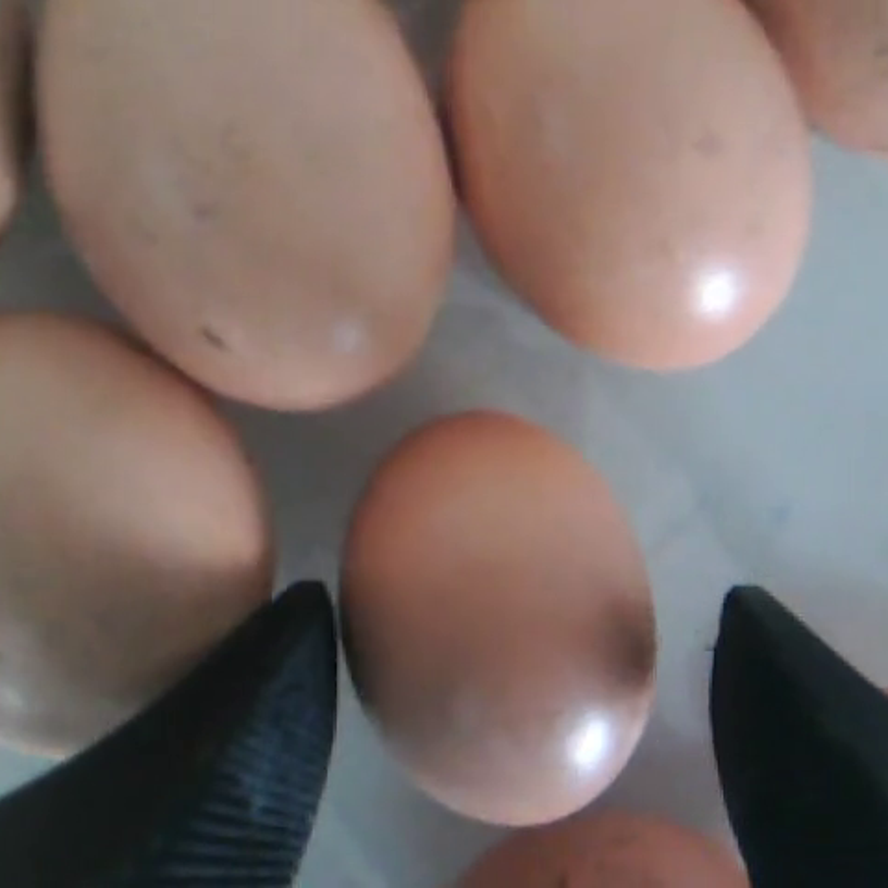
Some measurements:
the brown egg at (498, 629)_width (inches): 1.5
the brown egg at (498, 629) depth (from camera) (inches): 4.1
